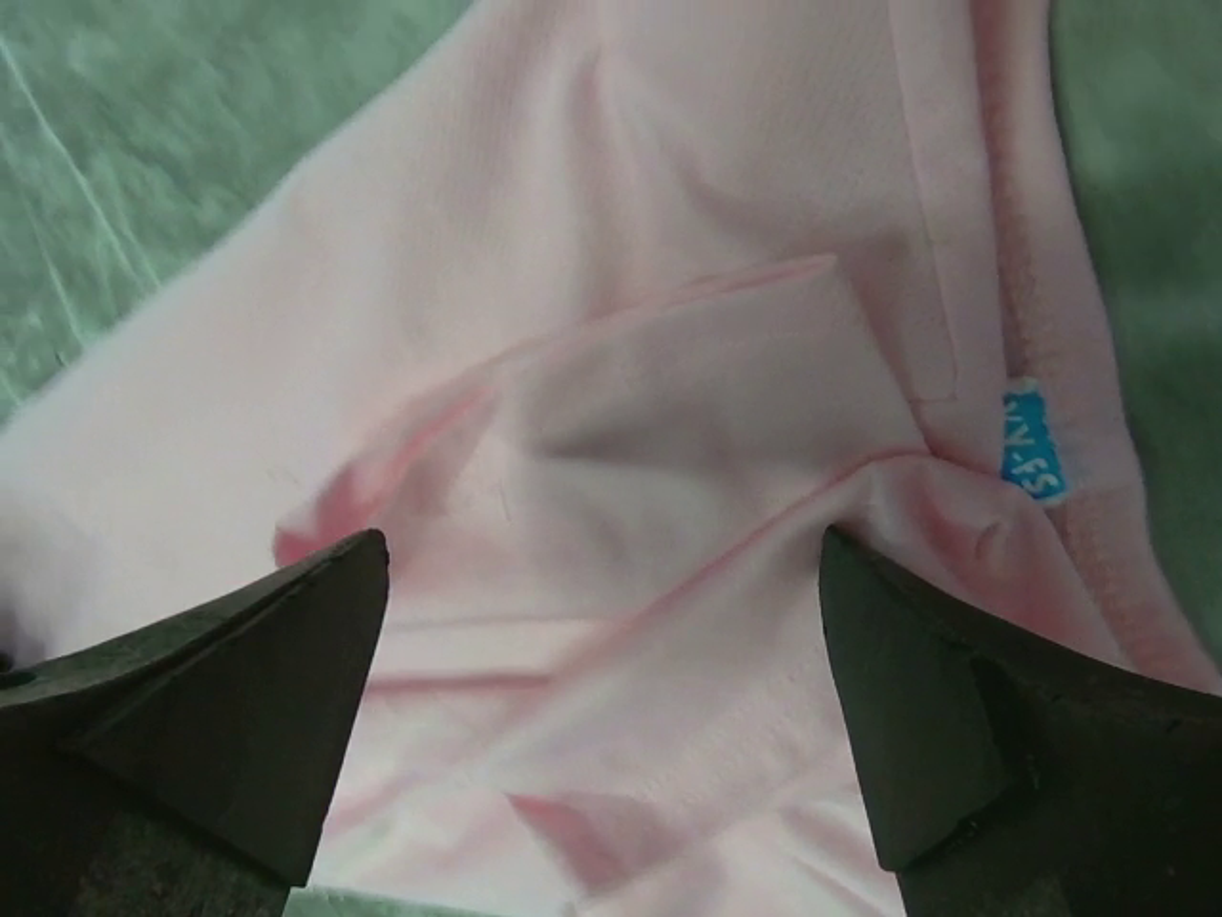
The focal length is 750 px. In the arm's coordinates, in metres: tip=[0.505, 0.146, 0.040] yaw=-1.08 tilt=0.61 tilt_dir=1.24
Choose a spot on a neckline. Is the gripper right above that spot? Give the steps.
Neckline: pixel (669, 478)
Where the gripper would land: (620, 526)
Gap right in the image ≈ 0.010 m
Gap up in the image ≈ 0.012 m
Image right, in the arm's axes = (cos(yaw), sin(yaw)) = (cos(-1.08), sin(-1.08)) = (0.471, -0.882)
Image up, in the arm's axes = (-sin(yaw), cos(yaw)) = (0.882, 0.471)
Move = gap right × image right + gap up × image up = 0.010 × (0.471, -0.882) + 0.012 × (0.882, 0.471) = (0.015, -0.003) m
Goal = tip + move = (0.505, 0.146) + (0.015, -0.003) = (0.520, 0.143) m
Distance to move = √(0.015² + (-0.003)²) = 0.015 m
Lined up (within 0.02 m)? 0.015 < 0.02, so yes
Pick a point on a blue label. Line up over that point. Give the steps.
Blue label: pixel (1032, 446)
Where the gripper would land: (620, 526)
Gap right in the image ≈ 0.072 m
Gap up in the image ≈ 0.028 m
Image right, in the arm's axes = (cos(yaw), sin(yaw)) = (cos(-1.08), sin(-1.08)) = (0.471, -0.882)
Image up, in the arm's axes = (-sin(yaw), cos(yaw)) = (0.882, 0.471)
Move = gap right × image right + gap up × image up = 0.072 × (0.471, -0.882) + 0.028 × (0.882, 0.471) = (0.059, -0.050) m
Goal = tip + move = (0.505, 0.146) + (0.059, -0.050) = (0.564, 0.096) m
Distance to move = √(0.059² + (-0.050)²) = 0.077 m
Already lined up (within 0.02 m)? 0.077 ≥ 0.02, so no
